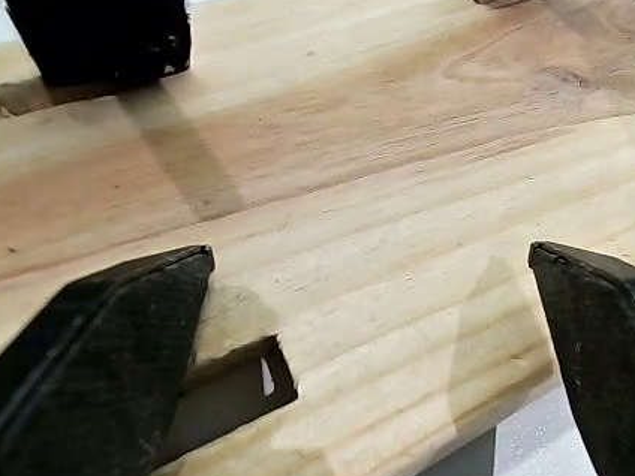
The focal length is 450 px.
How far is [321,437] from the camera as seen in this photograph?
8.8cm

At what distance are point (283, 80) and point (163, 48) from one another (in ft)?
0.125

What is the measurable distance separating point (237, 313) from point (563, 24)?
0.157 m

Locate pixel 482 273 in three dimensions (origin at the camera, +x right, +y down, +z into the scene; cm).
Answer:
(4.1, 0.9, 10.9)

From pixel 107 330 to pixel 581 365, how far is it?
0.077 meters

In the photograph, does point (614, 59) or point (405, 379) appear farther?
point (614, 59)

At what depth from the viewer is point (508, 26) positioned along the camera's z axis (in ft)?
0.529

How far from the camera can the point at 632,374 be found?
0.201 feet

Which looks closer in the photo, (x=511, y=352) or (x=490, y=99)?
(x=511, y=352)

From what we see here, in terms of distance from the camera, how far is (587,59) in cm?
15.2

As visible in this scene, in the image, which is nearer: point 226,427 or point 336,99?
point 226,427

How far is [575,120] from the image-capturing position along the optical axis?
13.7 centimetres

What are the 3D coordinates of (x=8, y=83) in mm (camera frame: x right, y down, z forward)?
(-89, -45, 138)

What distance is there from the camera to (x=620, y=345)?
6.4 cm

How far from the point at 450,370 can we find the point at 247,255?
0.053 metres

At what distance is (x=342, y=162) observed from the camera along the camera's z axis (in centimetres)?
12.5

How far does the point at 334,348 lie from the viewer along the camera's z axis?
0.322ft

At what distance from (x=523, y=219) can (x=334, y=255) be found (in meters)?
0.052

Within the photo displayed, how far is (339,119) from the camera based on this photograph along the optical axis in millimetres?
134

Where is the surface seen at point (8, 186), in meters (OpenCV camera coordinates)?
(-0.075, -0.013, 0.117)

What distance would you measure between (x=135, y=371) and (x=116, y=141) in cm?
7.4
